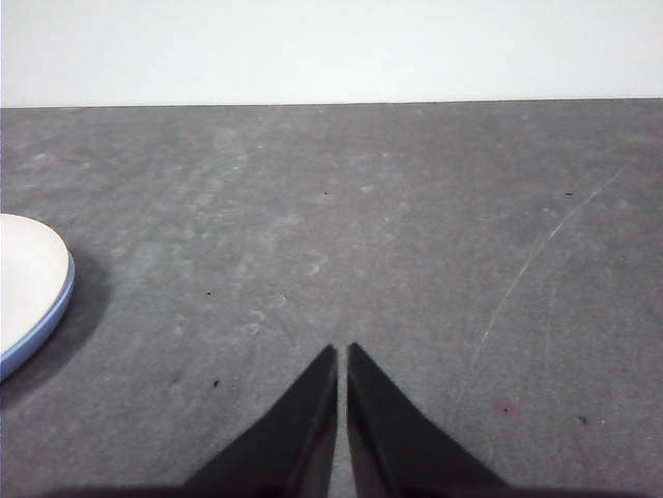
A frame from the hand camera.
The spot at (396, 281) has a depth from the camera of 33.9 cm.
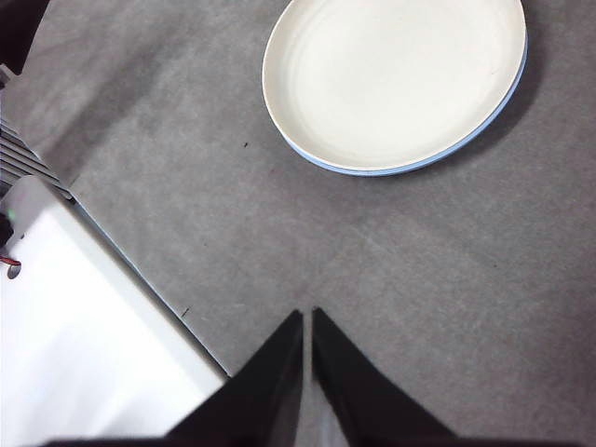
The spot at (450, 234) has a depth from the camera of 29.2 cm.
